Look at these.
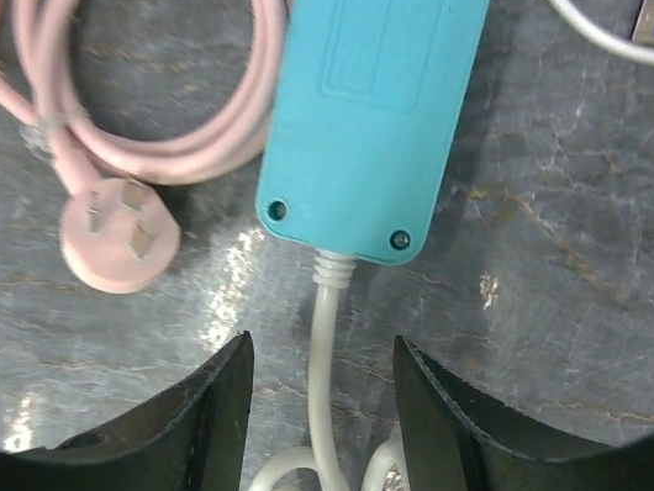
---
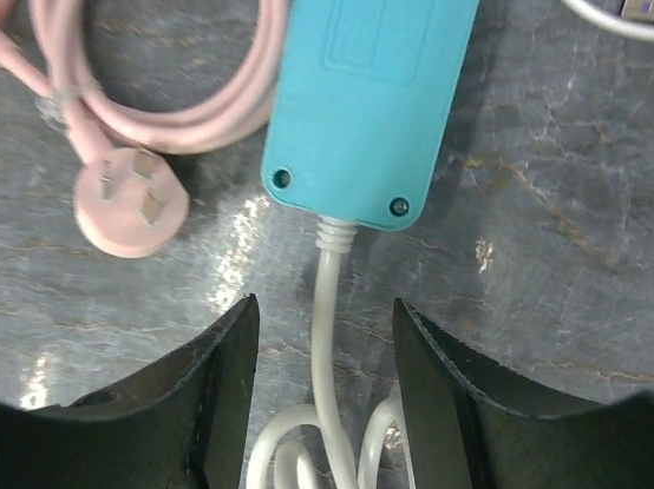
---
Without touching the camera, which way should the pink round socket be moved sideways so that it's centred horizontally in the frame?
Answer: right
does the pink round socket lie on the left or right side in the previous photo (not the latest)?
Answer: left
